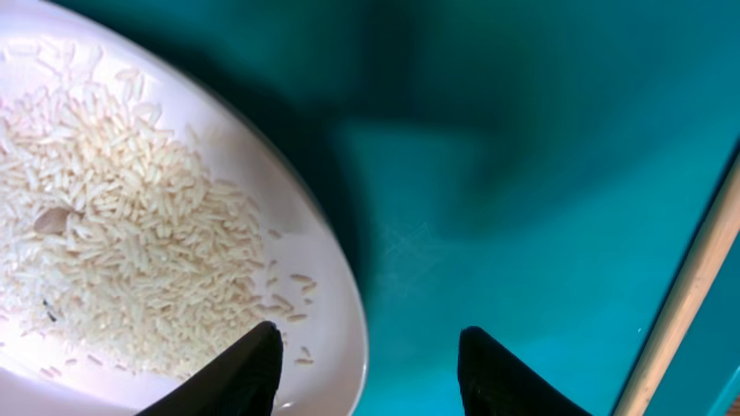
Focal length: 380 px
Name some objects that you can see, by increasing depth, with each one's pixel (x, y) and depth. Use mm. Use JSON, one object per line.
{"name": "white rice grain", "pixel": [30, 49], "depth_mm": 94}
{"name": "wooden stick", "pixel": [711, 245], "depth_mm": 105}
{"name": "white plate", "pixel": [325, 359], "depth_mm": 137}

